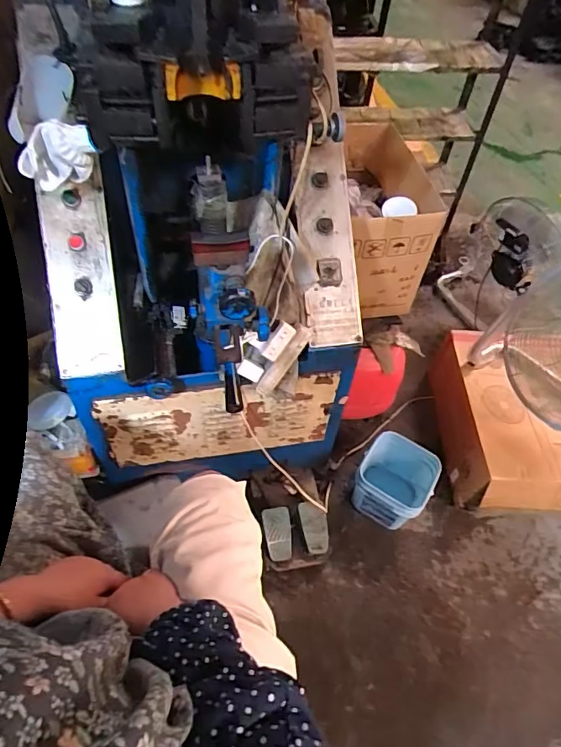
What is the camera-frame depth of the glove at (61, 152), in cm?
82.1
